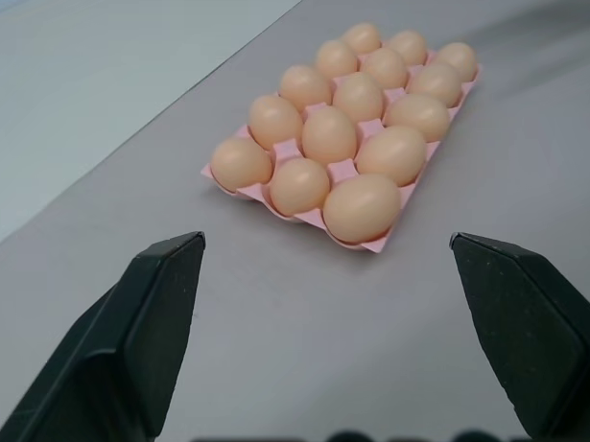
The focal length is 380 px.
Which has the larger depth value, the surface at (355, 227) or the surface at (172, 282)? The surface at (355, 227)
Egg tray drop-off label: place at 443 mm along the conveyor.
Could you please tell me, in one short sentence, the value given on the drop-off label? The drop-off label gives 443 mm.
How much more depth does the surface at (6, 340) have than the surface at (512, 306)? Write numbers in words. Fourteen centimetres
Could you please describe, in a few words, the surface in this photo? A plain, smooth grey surface
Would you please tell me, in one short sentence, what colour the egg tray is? The egg tray is pink.
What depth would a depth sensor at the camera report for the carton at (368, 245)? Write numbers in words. Twenty-two centimetres
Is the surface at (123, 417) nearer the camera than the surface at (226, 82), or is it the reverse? The surface at (123, 417)
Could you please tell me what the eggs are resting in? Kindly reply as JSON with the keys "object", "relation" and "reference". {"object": "eggs", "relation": "in", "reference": "egg tray"}
